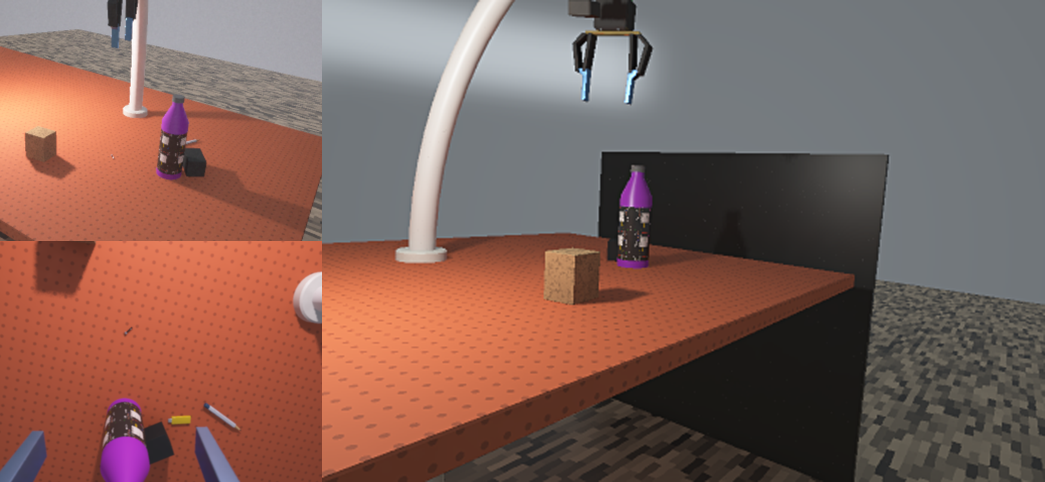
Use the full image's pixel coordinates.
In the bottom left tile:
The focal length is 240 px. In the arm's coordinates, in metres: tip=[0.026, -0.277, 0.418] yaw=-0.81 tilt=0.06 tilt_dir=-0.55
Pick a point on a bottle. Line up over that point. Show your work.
Bottle: at (125, 456)
Spot straight below the gripper: (122, 336)
Error right in the image ≈ 0.001 m
Error up in the image ≈ -0.127 m
Image right, in the arm's axes = (cos(yaw), sin(yaw)) = (cos(-0.81), sin(-0.81)) = (0.689, -0.724)
Image up, in the arm's axes = (-sin(yaw), cos(yaw)) = (0.724, 0.689)
Move = error right × image right + error up × image up = 0.001 × (0.689, -0.724) + (-0.127) × (0.724, 0.689) = (-0.091, -0.088) m
Target = tip + move = (0.026, -0.277) + (-0.091, -0.088) = (-0.065, -0.365) m
Distance to move = √((-0.091)² + (-0.088)²) = 0.127 m
Lined up already (within 0.02 m)? 0.127 ≥ 0.02, so no
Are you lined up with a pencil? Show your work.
Pencil: at (220, 416)
Spot straight below the gripper: (122, 336)
Error right in the image ≈ 0.192 m
Error up in the image ≈ -0.165 m
Image right, in the arm's axes = (cos(yaw), sin(yaw)) = (cos(-0.81), sin(-0.81)) = (0.689, -0.724)
Image up, in the arm's axes = (-sin(yaw), cos(yaw)) = (0.724, 0.689)
Move = error right × image right + error up × image up = 0.192 × (0.689, -0.724) + (-0.165) × (0.724, 0.689) = (0.013, -0.253) m
Target = tip + move = (0.026, -0.277) + (0.013, -0.253) = (0.039, -0.530) m
Distance to move = √(0.013² + (-0.253)²) = 0.253 m
Lined up (within 0.02 m)? 0.253 ≥ 0.02, so no
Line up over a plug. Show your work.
Plug: at (179, 419)
Spot straight below the gripper: (122, 336)
Error right in the image ≈ 0.111 m
Error up in the image ≈ -0.169 m
Image right, in the arm's axes = (cos(yaw), sin(yaw)) = (cos(-0.81), sin(-0.81)) = (0.689, -0.724)
Image up, in the arm's axes = (-sin(yaw), cos(yaw)) = (0.724, 0.689)
Move = error right × image right + error up × image up = 0.111 × (0.689, -0.724) + (-0.169) × (0.724, 0.689) = (-0.046, -0.197) m
Target = tip + move = (0.026, -0.277) + (-0.046, -0.197) = (-0.020, -0.474) m
Distance to move = √((-0.046)² + (-0.197)²) = 0.202 m
Lined up already (within 0.02 m)? 0.202 ≥ 0.02, so no
